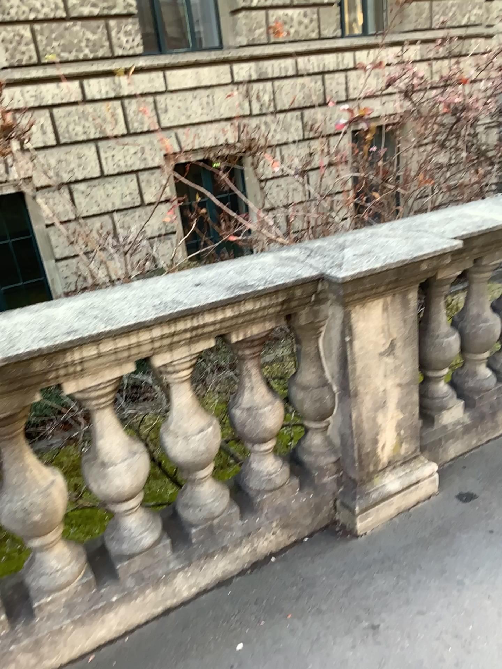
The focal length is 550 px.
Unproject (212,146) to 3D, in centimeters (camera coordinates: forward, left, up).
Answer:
(238, 16, 78)

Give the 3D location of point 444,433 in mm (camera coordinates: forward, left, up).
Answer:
(2385, -840, -461)

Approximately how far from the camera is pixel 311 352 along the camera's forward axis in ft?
6.41

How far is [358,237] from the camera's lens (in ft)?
6.42

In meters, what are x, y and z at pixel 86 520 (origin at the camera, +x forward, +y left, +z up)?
(2.11, 0.62, -0.74)

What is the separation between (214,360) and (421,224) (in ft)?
3.65

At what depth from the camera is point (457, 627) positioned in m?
1.69

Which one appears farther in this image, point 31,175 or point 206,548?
point 31,175

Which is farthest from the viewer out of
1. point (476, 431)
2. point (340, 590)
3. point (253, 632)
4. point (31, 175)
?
point (476, 431)

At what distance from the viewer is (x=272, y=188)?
2.74 m

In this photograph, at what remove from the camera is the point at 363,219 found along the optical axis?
2.29 meters

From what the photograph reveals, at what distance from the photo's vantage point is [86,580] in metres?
1.69

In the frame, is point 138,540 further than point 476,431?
No

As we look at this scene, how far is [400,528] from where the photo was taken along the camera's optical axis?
2092mm

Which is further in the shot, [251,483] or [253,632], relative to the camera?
[251,483]

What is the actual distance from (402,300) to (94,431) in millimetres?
1126

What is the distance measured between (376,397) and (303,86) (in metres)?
2.01

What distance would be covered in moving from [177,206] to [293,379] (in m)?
0.91

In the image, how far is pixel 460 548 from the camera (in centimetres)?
197

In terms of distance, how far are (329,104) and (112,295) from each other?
2023 millimetres

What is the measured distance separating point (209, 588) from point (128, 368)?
875mm

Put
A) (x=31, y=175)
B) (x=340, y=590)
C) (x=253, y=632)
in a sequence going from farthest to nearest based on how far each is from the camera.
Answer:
(x=31, y=175), (x=340, y=590), (x=253, y=632)

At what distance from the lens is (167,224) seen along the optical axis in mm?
2260
